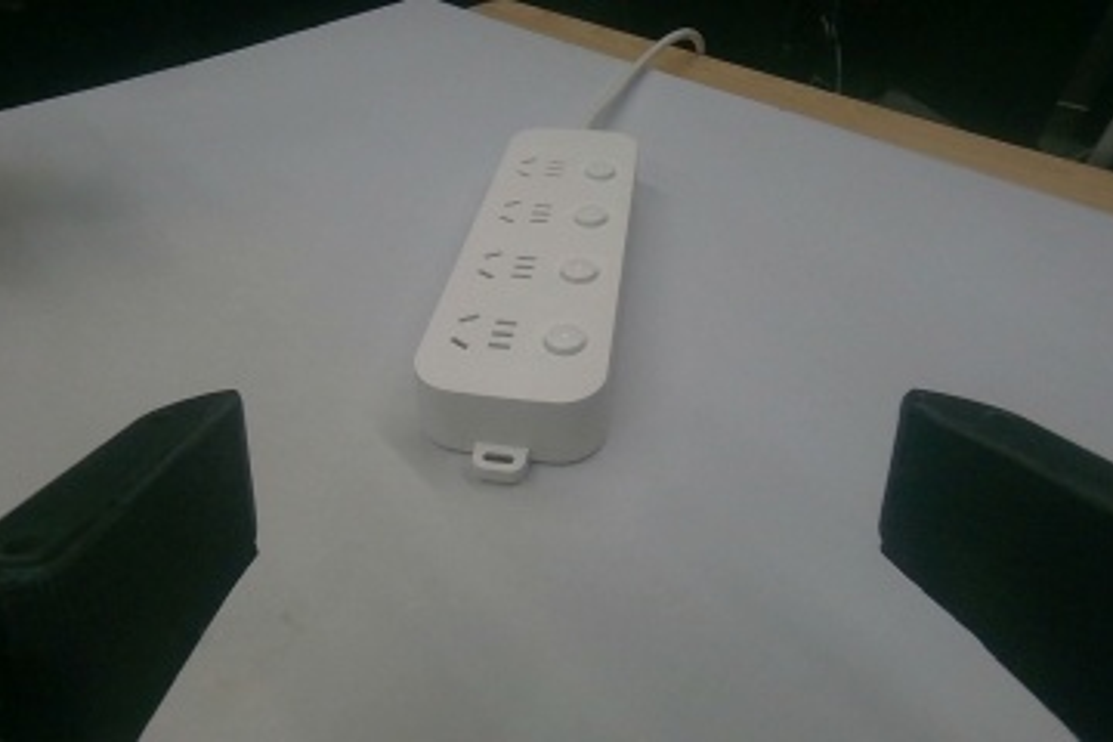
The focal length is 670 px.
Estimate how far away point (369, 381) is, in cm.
27.1
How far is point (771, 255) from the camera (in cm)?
32.7
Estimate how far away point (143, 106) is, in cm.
48.5
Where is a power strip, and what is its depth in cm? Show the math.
Pixel: (514, 350)
Edge pixels: (444, 293), (613, 313)
Size in pixels = sqrt((613 - 444)^2 + (313 - 293)^2) = 170 px
Physical size: about 6.4 cm
Depth = focal length * physical size / size in pixels = 670 * 6.4 / 170 = 25.2 cm
